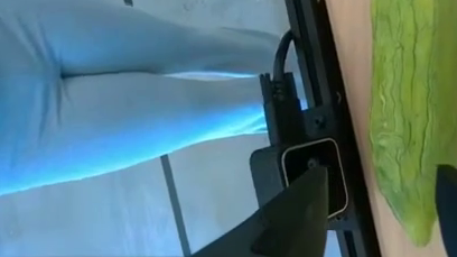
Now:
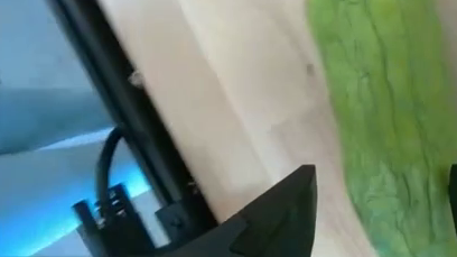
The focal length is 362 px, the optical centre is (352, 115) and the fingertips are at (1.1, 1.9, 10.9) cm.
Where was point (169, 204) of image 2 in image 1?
[317, 106]
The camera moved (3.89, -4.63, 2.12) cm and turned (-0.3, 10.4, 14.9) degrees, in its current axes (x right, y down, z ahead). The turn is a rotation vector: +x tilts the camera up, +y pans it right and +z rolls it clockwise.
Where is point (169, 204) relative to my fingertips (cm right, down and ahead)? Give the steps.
Same point in image 1: (317, 106)
Lens distortion: small
Corrected for the turn = (317, 106) rotated by (0.3, -10.4, -14.9) degrees = (248, 122)
Disparity in y = 122 - 204 = -82 px
Pixels from centre = 122 - 115 = 7 px
Depth = (focal length × move down - pixels from centre × move ahead) / disparity = (362 × (-4.63) - 7 × 2.12) / (-82) = (-1676.06 - 14.84) / (-82) = -1690.9 / (-82) = 20.6 cm
Right of the camera = (x - centre x) × depth / focal length = (169 - 352) × 20.6 / 362 = -10.4 cm
Down from the camera = (y - centre y) × depth / focal length = (204 - 115) × 20.6 / 362 = 5.1 cm
Offset = (right, down, depth) - fingertips = (-10.4, 5.1, 20.6) - (1.1, 1.9, 10.9) = (-11.5, 3.2, 9.7) cm
Is that point where the fingertips would close? no
